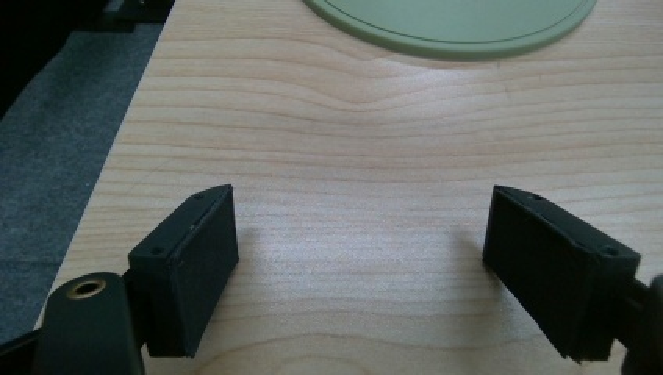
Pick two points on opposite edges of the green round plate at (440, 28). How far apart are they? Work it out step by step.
Physical span ≈ 10.2 cm
Edges: (341, 29), (573, 29)
Span in the image = 573 - 341 = 232 px
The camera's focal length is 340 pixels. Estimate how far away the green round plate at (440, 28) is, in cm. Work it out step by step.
Distance = focal length * physical span / span in the image = 340 * 10.2 / 232 = 14.9 cm
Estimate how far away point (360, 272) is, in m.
0.101
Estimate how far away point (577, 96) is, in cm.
13.4
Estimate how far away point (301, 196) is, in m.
0.113
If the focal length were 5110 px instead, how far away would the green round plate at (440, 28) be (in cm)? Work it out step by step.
Distance = focal length * physical span / span in the image = 5110 * 10.2 / 232 = 224.7 cm
